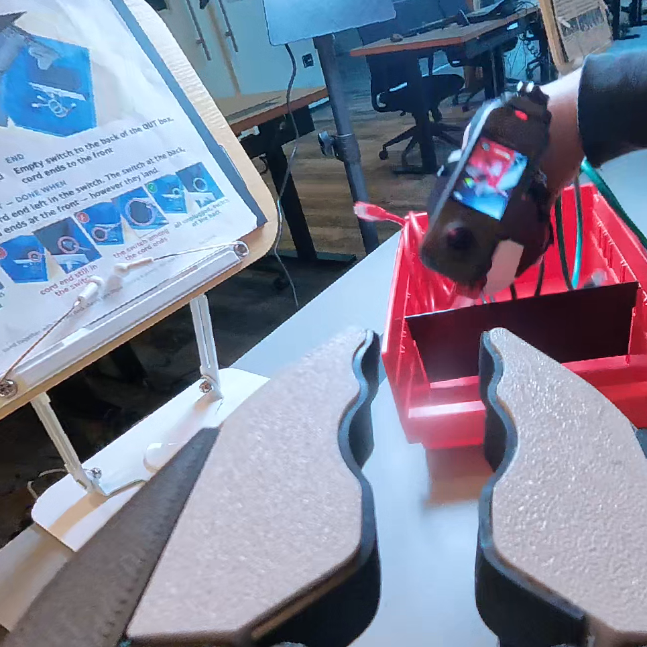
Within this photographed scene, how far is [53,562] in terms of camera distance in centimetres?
45.6

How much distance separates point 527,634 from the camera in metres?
0.06

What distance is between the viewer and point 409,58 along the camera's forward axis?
3.42 meters

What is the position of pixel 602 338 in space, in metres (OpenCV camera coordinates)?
(0.247, 0.014, 0.434)

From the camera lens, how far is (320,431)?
9.4 centimetres

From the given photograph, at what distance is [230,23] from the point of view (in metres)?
5.54

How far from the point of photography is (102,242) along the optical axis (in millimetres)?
426

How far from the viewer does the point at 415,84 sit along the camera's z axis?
3.48 meters

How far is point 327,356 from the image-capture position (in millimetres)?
116

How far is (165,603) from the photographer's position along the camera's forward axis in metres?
0.07
